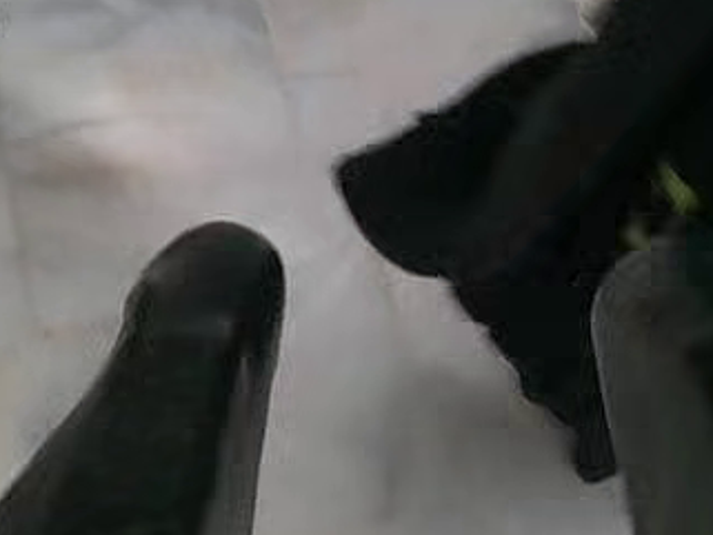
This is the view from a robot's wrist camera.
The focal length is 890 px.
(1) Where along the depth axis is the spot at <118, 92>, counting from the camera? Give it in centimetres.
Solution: 89.6 cm
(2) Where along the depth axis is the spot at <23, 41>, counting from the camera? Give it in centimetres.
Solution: 91.3 cm
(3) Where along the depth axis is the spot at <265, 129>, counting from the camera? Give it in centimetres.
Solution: 88.5 cm
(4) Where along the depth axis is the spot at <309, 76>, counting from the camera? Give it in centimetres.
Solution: 90.7 cm
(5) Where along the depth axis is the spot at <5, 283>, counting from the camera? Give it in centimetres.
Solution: 82.2 cm
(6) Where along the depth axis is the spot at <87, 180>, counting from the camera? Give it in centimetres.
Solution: 86.1 cm
